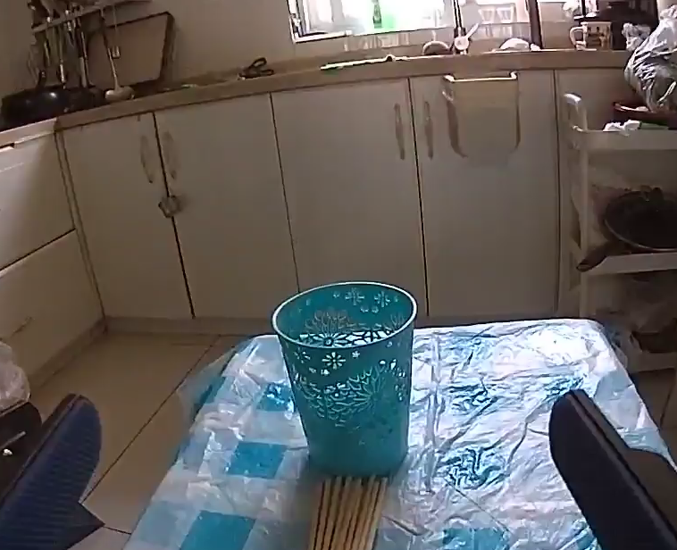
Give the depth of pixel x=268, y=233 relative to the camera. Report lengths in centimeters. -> 156.3 cm
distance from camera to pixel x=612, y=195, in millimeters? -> 1242 mm
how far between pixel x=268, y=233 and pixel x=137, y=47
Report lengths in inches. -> 38.7 in
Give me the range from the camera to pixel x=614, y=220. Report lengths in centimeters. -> 121.3 cm
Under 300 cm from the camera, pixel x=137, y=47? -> yes
